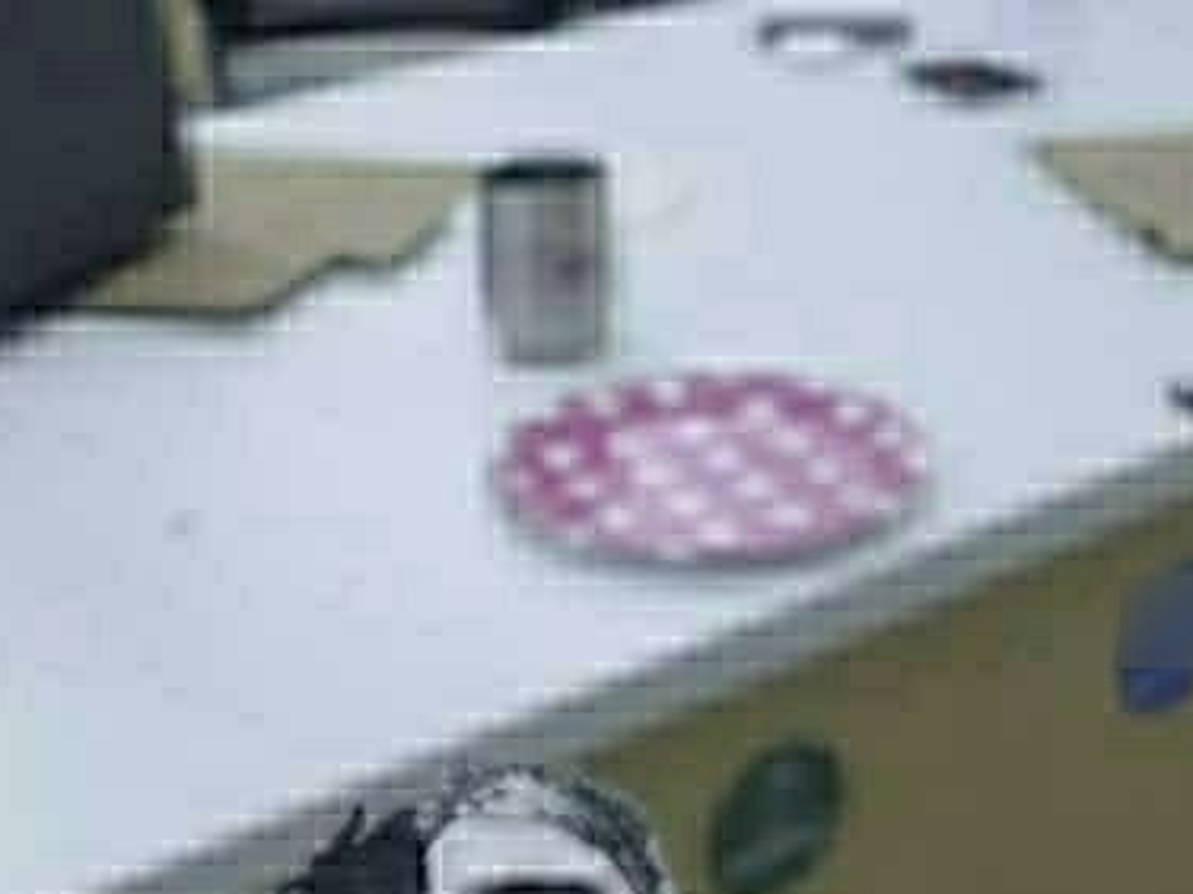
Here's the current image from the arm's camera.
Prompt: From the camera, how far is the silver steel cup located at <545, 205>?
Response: 112.5 centimeters

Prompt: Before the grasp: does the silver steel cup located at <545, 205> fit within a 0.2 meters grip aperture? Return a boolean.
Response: True

